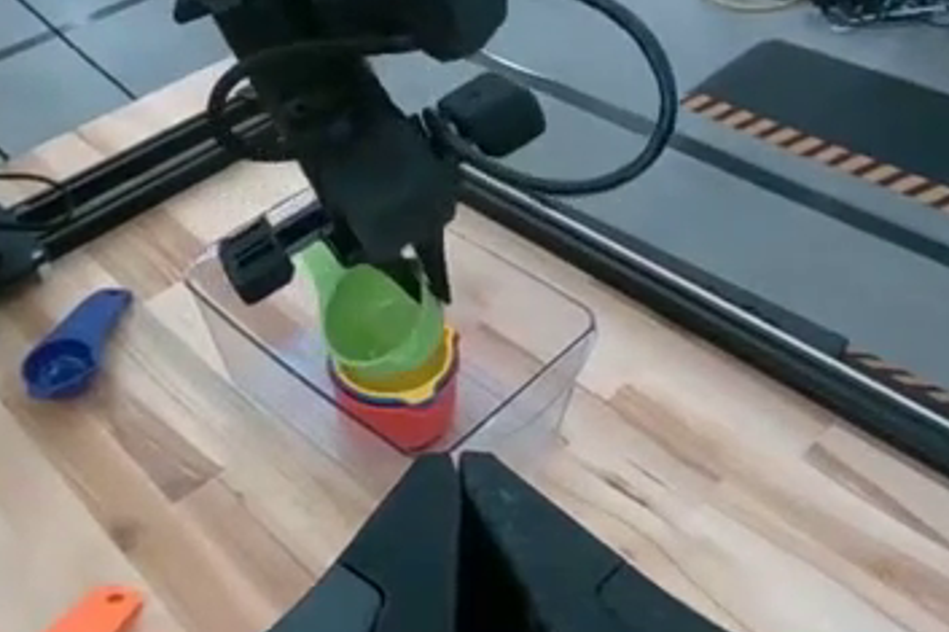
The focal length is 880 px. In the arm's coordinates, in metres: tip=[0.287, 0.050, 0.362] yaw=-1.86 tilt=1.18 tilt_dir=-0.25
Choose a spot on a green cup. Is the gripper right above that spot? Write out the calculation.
Green cup: at (377, 324)
Going straight down, the gripper lands: below the picture
Gap right in the picture ~ -0.031 m
Gap up in the picture ~ 0.314 m
Picture right, in the arm's axes = (cos(yaw), sin(yaw)) = (cos(-1.86), sin(-1.86)) = (-0.285, -0.958)
Picture up, in the arm's axes = (-sin(yaw), cos(yaw)) = (0.958, -0.285)
Move = gap right * picture right + gap up * picture up = -0.031 * (-0.285, -0.958) + 0.314 * (0.958, -0.285) = (0.310, -0.060) m
Target = tip + move = (0.287, 0.050) + (0.310, -0.060) = (0.597, -0.010) m
Length of the move = sqrt(0.310**2 + (-0.060)**2) = 0.316 m
Lined up (within 0.02 m)? 0.316 >= 0.02, so no
